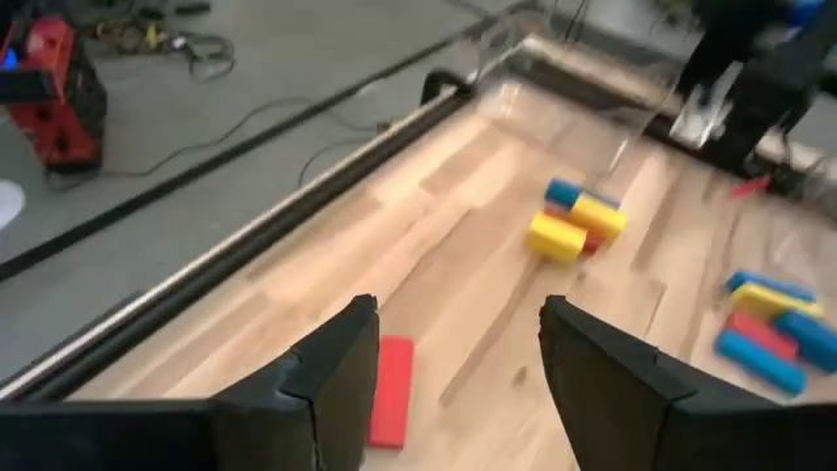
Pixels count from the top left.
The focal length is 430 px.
Query: If you extend the line from the blue block at (736, 347) through the yellow block at (556, 237) beyond the yellow block at (556, 237), does it keep heading left or right horizontally?
Result: left
Query: If the robot clears objects from right to left in the image, which does it pick first, the yellow block at (556, 237) or the blue block at (736, 347)?
Result: the blue block
Query: If you read the image row by row starting at the top edge, which of the yellow block at (556, 237) or the blue block at (736, 347) comes up first?
Result: the yellow block
